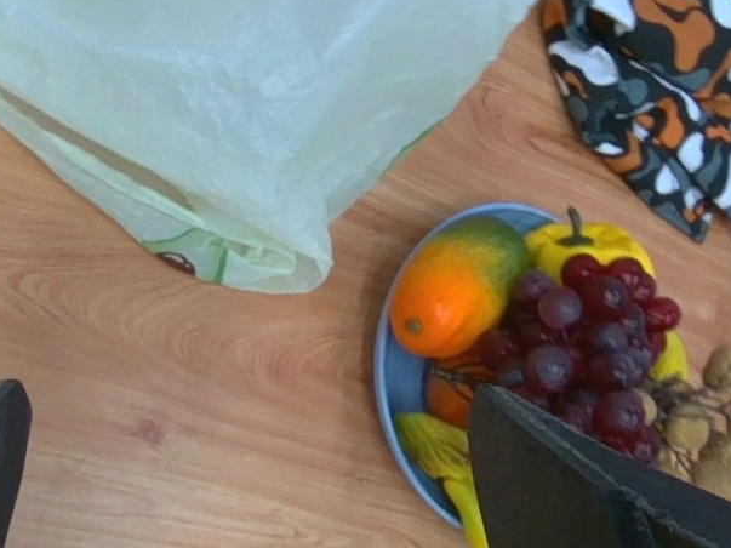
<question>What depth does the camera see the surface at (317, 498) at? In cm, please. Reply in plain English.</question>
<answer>Maybe 42.9 centimetres.</answer>
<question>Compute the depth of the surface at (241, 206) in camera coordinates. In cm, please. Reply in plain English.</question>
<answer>The camera is 34.0 centimetres from the surface at (241, 206).</answer>
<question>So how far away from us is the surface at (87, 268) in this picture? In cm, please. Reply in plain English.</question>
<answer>Depth: 37.1 centimetres.</answer>
